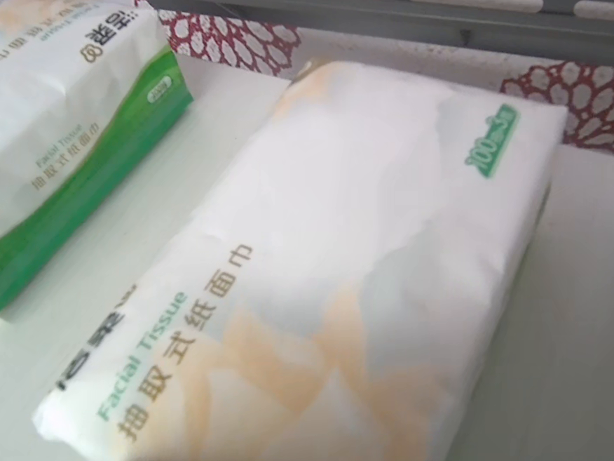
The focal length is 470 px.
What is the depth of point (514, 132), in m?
0.128
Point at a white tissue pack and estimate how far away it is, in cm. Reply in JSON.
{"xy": [274, 378], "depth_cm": 9.8}
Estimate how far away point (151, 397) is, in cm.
10.1
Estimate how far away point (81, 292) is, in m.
0.193
